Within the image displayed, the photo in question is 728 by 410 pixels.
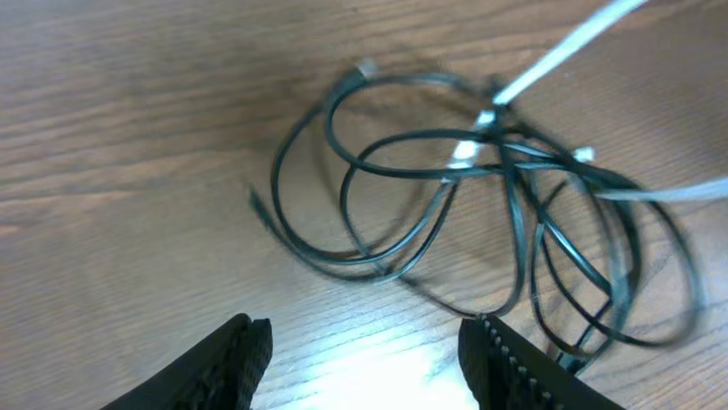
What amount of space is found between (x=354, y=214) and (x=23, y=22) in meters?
0.27

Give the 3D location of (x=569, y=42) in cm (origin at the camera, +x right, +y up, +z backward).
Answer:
(17.7, 14.2, -32.0)

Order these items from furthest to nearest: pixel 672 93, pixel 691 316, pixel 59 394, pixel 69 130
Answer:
pixel 672 93
pixel 691 316
pixel 69 130
pixel 59 394

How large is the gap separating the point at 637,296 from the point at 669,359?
2.19 inches

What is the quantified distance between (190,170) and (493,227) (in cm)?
23.1

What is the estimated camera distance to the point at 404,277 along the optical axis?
276mm

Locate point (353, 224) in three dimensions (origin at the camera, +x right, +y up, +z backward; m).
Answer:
(-0.010, -0.014, -0.275)

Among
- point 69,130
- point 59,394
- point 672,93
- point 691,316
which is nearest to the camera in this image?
point 59,394

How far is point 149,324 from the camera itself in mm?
248

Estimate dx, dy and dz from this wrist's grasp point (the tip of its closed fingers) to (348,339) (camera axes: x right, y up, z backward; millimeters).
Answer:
(-12, -63, -170)

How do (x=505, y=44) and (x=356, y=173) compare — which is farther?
(x=505, y=44)

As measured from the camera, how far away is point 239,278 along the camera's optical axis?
0.26 meters

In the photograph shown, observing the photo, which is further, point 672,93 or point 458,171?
point 672,93

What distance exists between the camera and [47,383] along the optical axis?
0.775 feet

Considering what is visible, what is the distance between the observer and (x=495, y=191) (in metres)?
0.29

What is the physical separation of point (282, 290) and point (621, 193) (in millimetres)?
287

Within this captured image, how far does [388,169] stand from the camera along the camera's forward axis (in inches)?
11.19

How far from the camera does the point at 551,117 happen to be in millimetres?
308

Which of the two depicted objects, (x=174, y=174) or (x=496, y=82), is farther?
(x=496, y=82)

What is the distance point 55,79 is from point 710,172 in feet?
1.75

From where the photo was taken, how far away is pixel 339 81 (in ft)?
0.94

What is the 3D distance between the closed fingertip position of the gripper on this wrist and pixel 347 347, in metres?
0.18

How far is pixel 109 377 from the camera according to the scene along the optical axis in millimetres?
241

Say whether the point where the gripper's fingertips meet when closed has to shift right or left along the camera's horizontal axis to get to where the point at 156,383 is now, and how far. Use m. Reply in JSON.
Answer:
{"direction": "left", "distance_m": 0.034}

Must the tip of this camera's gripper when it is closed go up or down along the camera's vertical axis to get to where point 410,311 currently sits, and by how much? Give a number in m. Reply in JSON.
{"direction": "down", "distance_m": 0.045}

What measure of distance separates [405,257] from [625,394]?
0.21m

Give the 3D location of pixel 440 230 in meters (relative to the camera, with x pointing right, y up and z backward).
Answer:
(0.057, -0.019, -0.284)
